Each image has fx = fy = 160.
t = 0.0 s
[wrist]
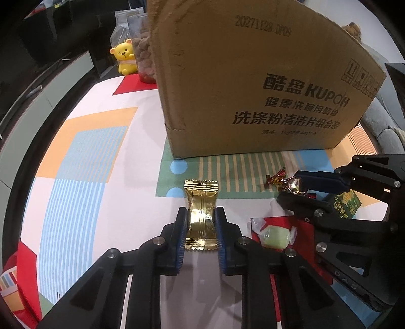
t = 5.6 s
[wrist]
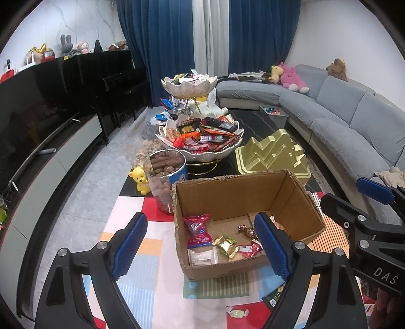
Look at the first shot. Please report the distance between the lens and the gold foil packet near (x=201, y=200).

126 mm

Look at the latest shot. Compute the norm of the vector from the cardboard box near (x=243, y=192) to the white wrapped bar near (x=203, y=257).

152 mm

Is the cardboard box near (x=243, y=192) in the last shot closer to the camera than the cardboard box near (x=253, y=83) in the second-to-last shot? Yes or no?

no

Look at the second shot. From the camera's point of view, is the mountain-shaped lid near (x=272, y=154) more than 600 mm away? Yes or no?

no

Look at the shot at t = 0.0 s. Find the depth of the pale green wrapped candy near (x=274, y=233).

110 mm

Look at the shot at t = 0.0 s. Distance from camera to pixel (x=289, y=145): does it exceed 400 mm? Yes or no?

no

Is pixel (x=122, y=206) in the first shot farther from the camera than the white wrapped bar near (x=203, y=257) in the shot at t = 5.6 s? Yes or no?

no

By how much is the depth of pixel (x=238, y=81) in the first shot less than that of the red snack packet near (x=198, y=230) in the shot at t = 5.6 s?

230 mm

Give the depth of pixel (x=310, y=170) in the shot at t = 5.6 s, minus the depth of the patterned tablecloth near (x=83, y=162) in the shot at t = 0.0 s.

915 mm

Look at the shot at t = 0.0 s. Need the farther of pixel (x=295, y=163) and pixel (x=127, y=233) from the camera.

pixel (x=295, y=163)

